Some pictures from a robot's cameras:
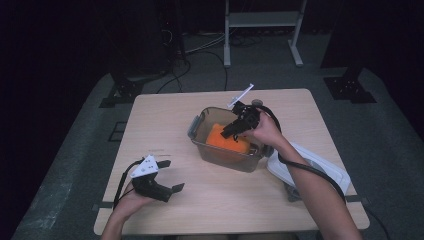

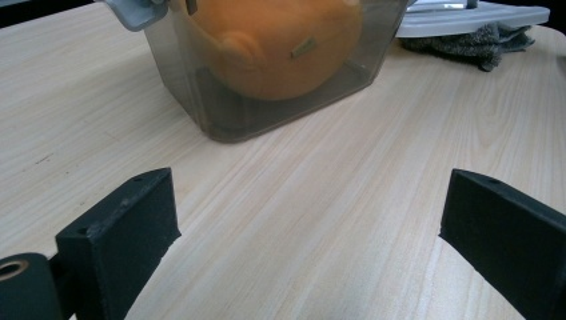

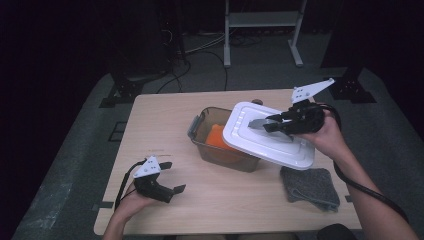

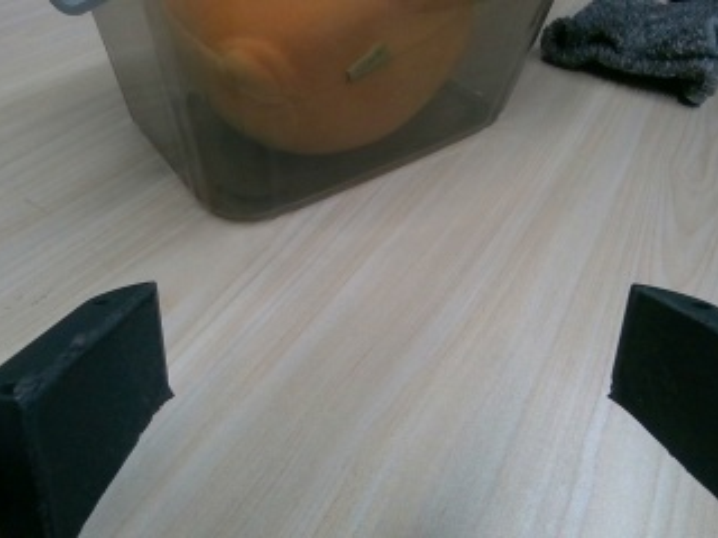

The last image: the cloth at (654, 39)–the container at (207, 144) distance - 31.4 cm
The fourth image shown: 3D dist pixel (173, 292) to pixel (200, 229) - 3.7 cm
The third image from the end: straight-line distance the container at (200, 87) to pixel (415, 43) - 28.8 cm
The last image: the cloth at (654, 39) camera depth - 33.2 cm
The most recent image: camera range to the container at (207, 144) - 19.0 cm
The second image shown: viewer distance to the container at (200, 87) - 19.4 cm
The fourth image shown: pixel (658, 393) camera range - 7.7 cm
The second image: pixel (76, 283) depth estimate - 5.8 cm
